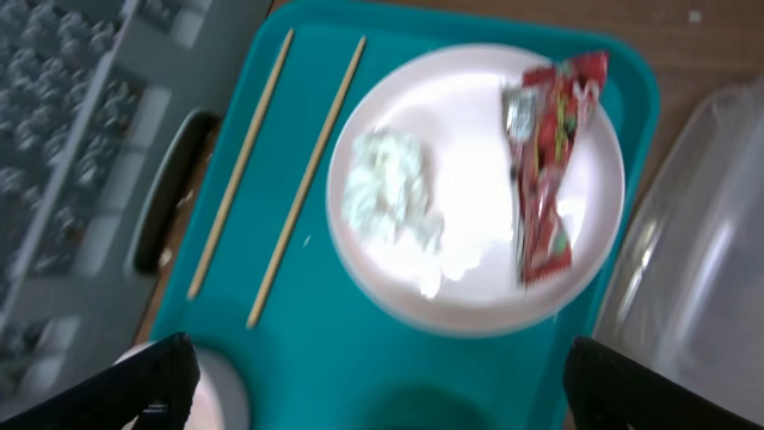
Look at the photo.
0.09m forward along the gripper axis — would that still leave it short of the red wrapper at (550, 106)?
Yes
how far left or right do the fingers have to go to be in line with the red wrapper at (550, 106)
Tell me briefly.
0.097m to the right, approximately.
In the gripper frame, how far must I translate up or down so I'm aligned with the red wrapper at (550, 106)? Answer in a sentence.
Move 0.035m up.
